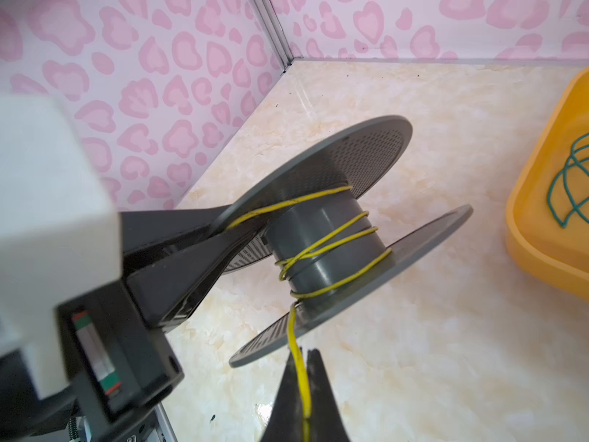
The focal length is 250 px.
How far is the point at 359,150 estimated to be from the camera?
0.461 feet

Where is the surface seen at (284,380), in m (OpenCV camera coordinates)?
(-0.003, 0.046, 0.077)

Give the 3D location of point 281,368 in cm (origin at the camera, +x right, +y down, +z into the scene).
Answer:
(-1.6, 18.0, 32.3)

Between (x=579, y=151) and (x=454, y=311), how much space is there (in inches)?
8.29

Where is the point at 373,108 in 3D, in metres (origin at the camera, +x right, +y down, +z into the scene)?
(0.152, -0.200, 0.467)

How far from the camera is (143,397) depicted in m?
0.09

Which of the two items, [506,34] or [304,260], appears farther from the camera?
[506,34]

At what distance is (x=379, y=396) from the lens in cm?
26.2

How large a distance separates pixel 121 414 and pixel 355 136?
14.5 cm

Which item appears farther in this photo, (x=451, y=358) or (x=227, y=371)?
(x=227, y=371)

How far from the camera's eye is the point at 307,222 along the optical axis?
14.9 centimetres

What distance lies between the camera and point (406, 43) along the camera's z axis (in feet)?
1.62

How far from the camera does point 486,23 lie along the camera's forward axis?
15.32 inches

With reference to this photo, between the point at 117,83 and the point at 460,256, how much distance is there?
688 millimetres

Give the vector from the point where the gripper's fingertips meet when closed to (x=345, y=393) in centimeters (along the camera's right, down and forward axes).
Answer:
(5.6, 13.3, 18.4)

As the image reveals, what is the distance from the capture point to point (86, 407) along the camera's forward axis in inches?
3.48

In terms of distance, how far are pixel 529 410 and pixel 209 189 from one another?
1.954 ft

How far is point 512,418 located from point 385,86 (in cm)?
49.2

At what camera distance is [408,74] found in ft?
1.54

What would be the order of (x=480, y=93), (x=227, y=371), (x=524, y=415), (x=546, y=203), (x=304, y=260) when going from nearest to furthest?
(x=304, y=260)
(x=524, y=415)
(x=546, y=203)
(x=227, y=371)
(x=480, y=93)

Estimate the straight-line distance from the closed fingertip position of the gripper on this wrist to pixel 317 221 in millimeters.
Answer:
75

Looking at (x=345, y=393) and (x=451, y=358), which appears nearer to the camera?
(x=451, y=358)

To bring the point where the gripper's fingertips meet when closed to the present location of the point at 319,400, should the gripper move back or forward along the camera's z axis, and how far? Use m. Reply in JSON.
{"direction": "back", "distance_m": 0.026}

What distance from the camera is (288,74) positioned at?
2.206ft

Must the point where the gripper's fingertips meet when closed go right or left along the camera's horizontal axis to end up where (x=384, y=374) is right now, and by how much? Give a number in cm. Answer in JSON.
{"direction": "right", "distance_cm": 9.8}

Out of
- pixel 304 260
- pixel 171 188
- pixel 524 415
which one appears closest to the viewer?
pixel 304 260
